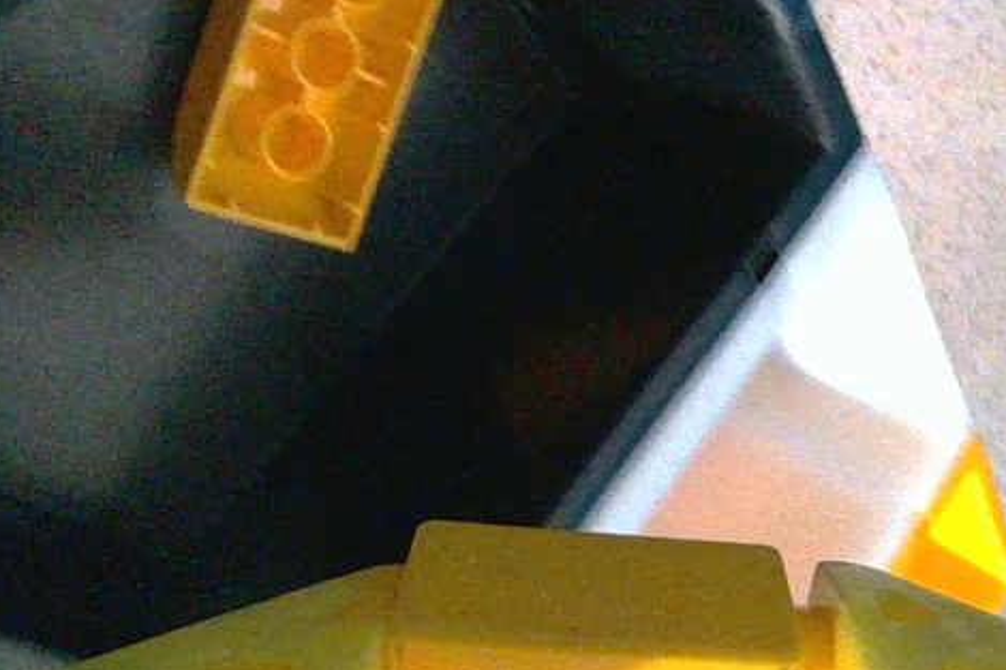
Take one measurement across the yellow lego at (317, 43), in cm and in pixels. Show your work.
True span ≈ 3.6 cm
Edge pixels: (212, 6), (413, 77)
Span in the image = √((413 − 212)² + (77 − 6)²) = 213 px
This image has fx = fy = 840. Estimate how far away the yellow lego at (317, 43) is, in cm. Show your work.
Depth = focal length × true span / span in the image = 840 × 3.6 / 213 = 14.2 cm
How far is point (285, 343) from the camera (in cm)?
18.1
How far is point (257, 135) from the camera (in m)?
0.14
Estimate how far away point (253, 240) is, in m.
0.17
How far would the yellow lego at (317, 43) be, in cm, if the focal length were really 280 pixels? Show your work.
Depth = focal length × true span / span in the image = 280 × 3.6 / 213 = 4.7 cm
